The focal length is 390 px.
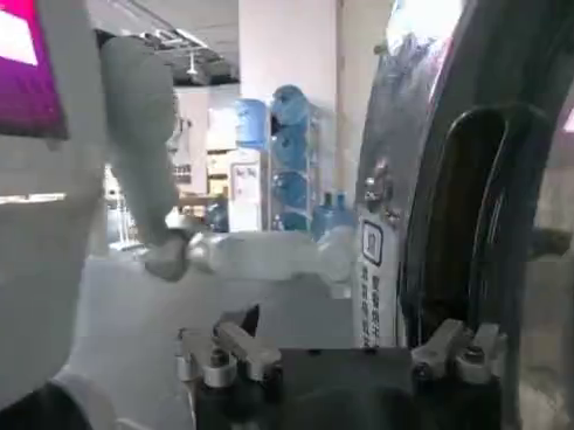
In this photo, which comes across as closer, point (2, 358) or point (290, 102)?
point (2, 358)

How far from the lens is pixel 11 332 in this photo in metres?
0.329

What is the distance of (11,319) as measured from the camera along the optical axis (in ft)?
1.069

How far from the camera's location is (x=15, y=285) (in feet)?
1.055

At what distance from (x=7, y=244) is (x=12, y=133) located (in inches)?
3.29

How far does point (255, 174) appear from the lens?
220.3cm

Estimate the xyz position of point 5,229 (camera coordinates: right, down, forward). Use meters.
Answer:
(-0.210, 0.011, 0.304)

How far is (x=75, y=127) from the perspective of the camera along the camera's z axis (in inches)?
14.21

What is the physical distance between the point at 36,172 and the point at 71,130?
0.054m

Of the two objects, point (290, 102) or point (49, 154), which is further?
point (290, 102)

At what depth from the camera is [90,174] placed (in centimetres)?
37.3

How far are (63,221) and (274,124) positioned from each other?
198.3 cm

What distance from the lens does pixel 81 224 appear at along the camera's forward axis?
0.370m

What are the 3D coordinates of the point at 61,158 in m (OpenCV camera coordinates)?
(-0.191, -0.048, 0.345)

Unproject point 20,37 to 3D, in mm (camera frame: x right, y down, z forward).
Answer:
(-210, -140, 324)

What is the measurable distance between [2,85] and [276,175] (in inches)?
76.80

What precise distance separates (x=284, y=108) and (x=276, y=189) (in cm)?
46.7

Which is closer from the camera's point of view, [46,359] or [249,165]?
[46,359]

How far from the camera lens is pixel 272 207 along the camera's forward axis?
88.76 inches

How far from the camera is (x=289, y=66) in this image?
2.514 metres

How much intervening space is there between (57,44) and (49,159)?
10.5 cm
